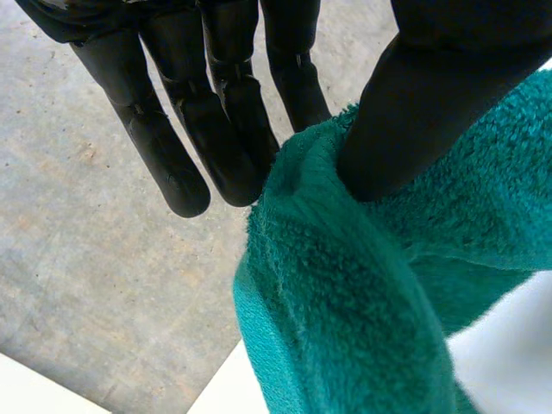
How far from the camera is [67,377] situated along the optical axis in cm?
55.4

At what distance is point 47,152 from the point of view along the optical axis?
0.531 m

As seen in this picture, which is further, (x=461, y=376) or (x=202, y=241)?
(x=202, y=241)

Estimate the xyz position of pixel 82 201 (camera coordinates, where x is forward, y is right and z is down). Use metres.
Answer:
(0.549, -0.317, -0.014)

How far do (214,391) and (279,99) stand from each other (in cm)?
54.3

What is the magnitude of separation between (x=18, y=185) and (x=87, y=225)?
11.5cm

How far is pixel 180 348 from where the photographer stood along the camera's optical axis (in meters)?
0.608

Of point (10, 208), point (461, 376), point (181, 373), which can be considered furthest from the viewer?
point (181, 373)

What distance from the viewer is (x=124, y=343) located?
0.579 metres

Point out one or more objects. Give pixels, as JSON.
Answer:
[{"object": "green towel", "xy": [345, 303]}]

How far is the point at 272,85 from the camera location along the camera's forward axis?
638mm

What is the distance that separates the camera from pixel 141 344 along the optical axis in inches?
23.09

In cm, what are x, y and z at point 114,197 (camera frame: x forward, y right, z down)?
(56.4, -27.2, -2.0)

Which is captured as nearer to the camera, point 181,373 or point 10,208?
point 10,208

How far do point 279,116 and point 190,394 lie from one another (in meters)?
0.544

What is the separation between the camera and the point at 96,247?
0.558 metres

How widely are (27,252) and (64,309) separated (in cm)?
10.8

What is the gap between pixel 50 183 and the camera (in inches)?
21.03
